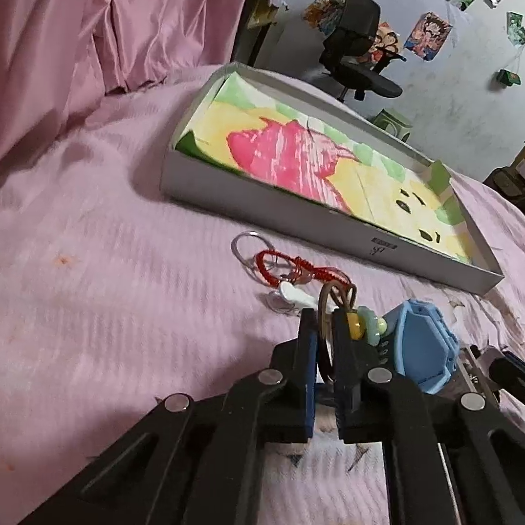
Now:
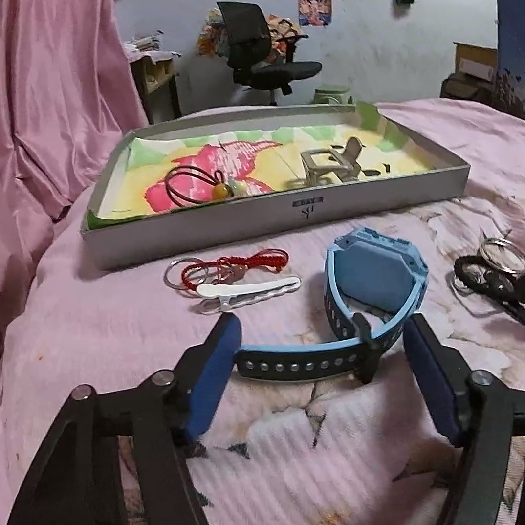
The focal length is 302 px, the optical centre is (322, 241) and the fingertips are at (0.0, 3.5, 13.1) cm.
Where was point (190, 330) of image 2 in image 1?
[256, 321]
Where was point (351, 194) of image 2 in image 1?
[414, 254]
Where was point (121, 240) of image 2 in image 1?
[205, 180]
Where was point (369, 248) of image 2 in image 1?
[432, 327]
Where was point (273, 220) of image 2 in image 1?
[343, 240]
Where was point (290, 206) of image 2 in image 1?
[368, 239]
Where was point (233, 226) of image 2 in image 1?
[307, 226]
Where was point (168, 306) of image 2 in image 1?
[233, 280]
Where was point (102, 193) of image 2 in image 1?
[192, 113]
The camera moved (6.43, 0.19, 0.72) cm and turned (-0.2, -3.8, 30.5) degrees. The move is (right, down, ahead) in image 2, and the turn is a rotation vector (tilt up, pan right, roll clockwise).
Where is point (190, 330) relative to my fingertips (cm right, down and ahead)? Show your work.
Same point in image 1: (256, 321)
Lens distortion: too large to triangulate
Depth by eye ≈ 13.0 cm
Right of the camera ≈ -6.3 cm
Down from the camera ≈ 4.3 cm
From the fingertips = (right, down, depth) - fingertips = (-6.3, 4.3, 13.0) - (0.0, 3.5, 13.1) = (-6.3, 0.8, -0.1) cm
Is that point where the fingertips would close? no
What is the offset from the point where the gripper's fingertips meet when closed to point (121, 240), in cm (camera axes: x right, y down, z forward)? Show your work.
Same point in image 1: (205, 180)
Lens distortion: too large to triangulate
Depth by eye ≈ 16.5 cm
Right of the camera ≈ -13.1 cm
Down from the camera ≈ -0.1 cm
From the fingertips = (right, down, depth) - fingertips = (-13.1, -0.1, 16.5) - (0.0, 3.5, 13.1) = (-13.1, -3.6, 3.4) cm
Is that point where the fingertips would close? no
